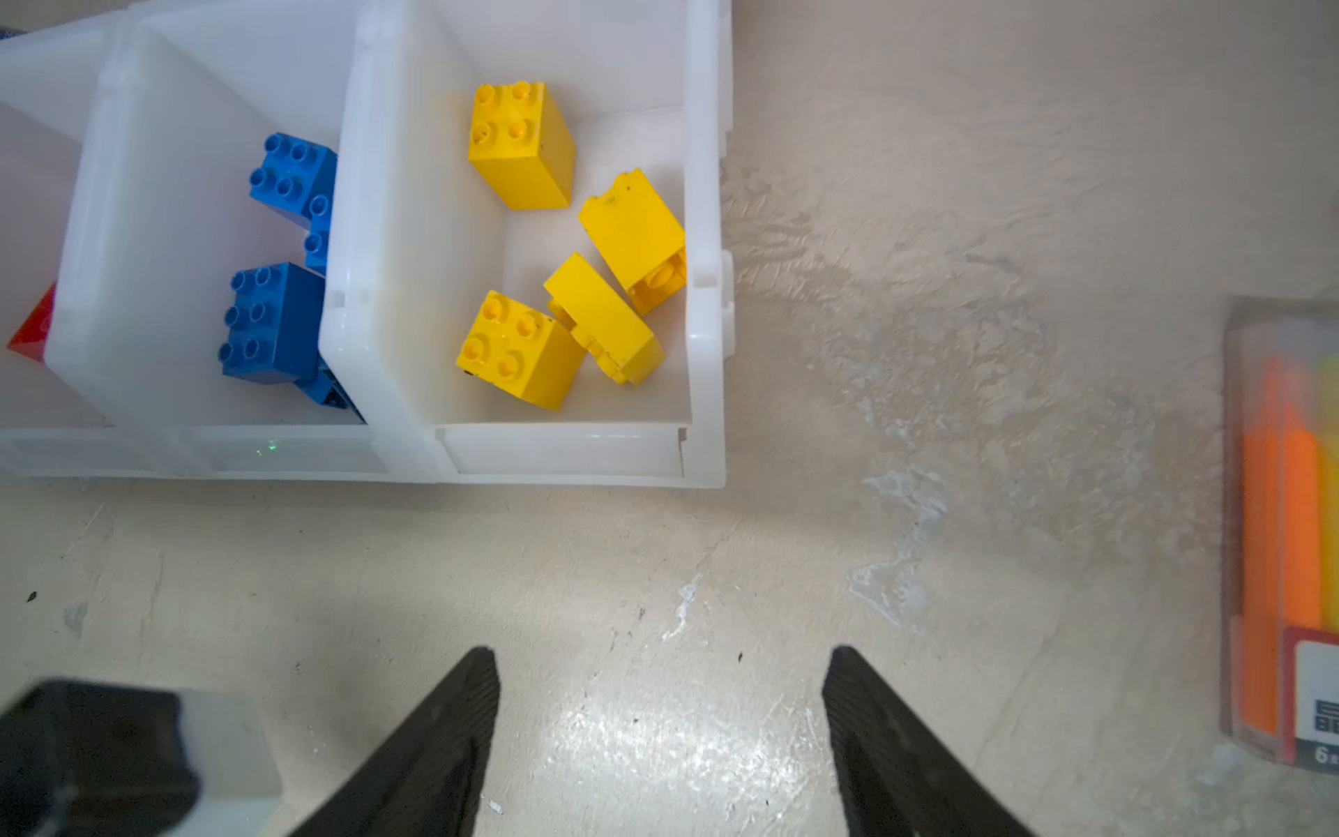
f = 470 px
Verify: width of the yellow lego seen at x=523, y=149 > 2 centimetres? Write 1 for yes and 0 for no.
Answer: 1
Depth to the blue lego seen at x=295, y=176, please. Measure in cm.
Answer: Approximately 21 centimetres.
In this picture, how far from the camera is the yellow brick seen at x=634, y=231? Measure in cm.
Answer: Roughly 19 centimetres.
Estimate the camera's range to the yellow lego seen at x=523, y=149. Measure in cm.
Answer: Looks like 19 centimetres.
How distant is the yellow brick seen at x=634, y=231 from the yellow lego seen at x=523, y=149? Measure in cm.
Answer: The distance is about 6 centimetres.
